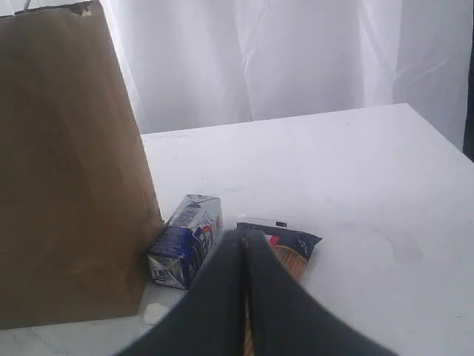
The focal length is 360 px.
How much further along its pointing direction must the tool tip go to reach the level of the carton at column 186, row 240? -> approximately 0.207 m
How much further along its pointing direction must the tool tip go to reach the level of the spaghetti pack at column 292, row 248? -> approximately 0.207 m
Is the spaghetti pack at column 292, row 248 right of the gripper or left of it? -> right
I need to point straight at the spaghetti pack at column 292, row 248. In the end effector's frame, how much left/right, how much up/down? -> right by 0.057 m, down by 0.131 m
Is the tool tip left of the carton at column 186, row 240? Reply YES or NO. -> NO
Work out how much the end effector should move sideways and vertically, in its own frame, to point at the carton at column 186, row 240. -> left by 0.048 m, down by 0.122 m
